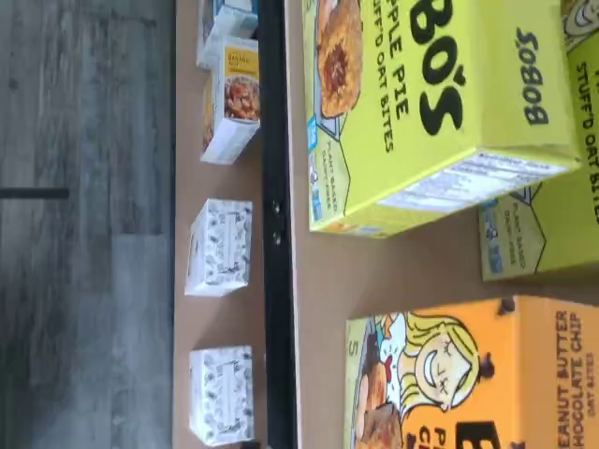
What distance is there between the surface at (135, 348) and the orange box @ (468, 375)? 33.5 inches
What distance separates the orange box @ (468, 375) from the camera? 7.9 inches
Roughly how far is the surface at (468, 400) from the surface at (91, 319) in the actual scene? 34.0 inches
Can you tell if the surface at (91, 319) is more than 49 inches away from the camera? no
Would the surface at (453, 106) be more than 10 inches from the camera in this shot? no
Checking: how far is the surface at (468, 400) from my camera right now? 7.8 inches
